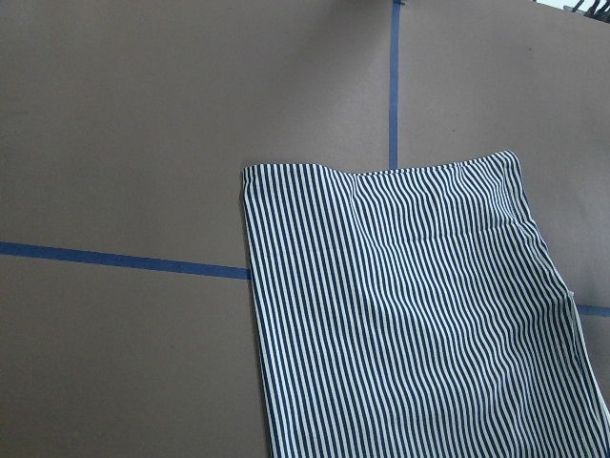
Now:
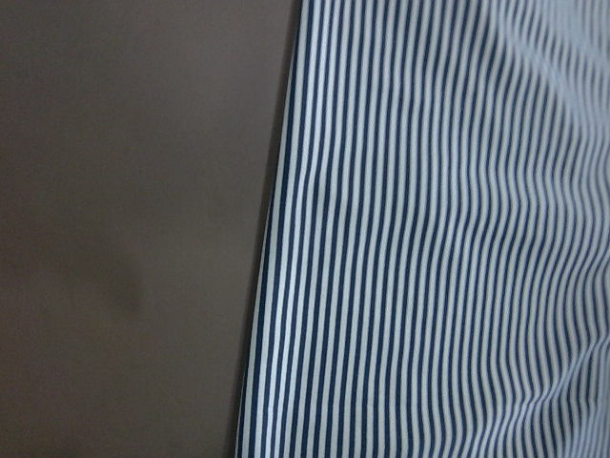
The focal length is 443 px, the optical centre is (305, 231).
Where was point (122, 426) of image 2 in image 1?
out of view
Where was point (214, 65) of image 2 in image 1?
[216, 404]
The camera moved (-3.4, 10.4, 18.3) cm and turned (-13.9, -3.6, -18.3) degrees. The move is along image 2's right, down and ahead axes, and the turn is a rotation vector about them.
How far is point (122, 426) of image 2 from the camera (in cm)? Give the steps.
Same point in image 1: out of view, so can't triangulate
Estimated depth ~ 21.0 cm
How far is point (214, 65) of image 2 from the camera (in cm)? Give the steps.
Same point in image 1: (216, 404)
Lens distortion: small
Without the rotation = (216, 404) rotated by (13.9, 3.6, 18.3) degrees = (218, 260)
Disparity in y = 260 - 65 = 195 px
Pixels from centre = 260 - 231 = 29 px
Depth = (focal length * move down - pixels from centre * move ahead) / disparity = (443 * 10.4 - 29 * 18.3) / 195 = (4607.2 - 530.7) / 195 = 4076.5 / 195 = 20.9 cm
